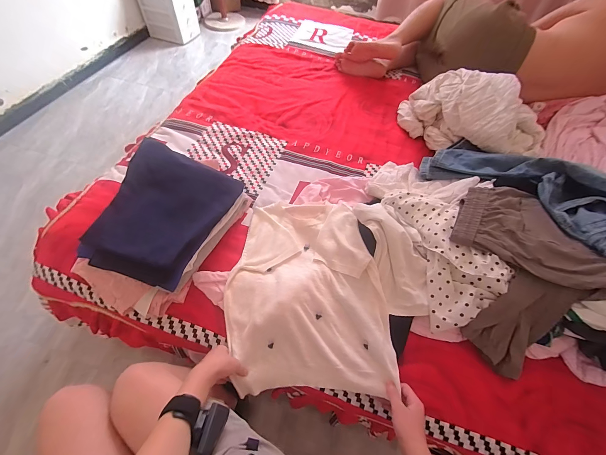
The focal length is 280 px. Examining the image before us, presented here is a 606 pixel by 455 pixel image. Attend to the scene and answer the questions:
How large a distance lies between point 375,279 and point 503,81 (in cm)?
82.0

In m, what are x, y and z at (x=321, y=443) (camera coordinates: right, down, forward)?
(0.062, 0.709, 0.913)

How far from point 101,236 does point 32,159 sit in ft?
5.053

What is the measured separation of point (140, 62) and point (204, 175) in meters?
2.117

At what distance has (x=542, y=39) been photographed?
1120 mm

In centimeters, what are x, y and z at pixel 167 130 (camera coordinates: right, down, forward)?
(-49.2, -35.2, 101.6)

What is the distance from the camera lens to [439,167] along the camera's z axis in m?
0.891

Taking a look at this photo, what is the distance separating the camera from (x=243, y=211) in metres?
0.830

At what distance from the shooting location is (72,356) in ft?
3.367

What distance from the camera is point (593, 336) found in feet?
2.035

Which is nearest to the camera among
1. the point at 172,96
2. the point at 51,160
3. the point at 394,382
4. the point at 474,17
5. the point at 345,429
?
the point at 394,382

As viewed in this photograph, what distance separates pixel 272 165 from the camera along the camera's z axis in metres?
0.957

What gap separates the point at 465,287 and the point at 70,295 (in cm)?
97.7

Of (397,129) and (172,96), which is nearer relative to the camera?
(397,129)

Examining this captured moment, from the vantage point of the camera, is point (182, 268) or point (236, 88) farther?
point (236, 88)

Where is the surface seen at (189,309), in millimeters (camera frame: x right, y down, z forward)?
(-283, 205, 693)

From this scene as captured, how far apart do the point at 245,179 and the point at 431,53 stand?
1019 mm

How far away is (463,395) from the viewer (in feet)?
1.996

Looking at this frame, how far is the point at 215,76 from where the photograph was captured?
1.221 metres

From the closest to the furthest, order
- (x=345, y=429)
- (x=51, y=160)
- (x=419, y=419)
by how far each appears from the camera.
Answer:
(x=419, y=419), (x=345, y=429), (x=51, y=160)

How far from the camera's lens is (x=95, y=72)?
2.066 m

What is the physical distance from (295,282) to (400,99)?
1002 millimetres
